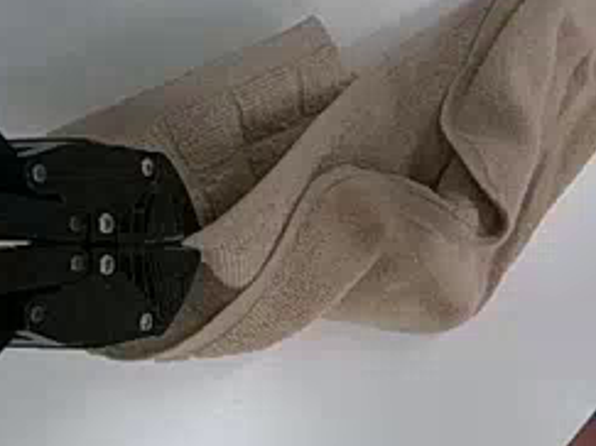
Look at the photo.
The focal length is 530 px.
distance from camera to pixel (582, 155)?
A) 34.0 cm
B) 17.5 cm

A

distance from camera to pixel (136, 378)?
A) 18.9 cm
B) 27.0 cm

B

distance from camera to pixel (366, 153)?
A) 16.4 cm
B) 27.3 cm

B

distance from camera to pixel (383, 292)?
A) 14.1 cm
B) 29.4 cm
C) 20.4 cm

B

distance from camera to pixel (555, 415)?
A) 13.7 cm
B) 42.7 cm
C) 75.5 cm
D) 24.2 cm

B

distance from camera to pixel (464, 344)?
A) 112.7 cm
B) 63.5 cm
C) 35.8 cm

C

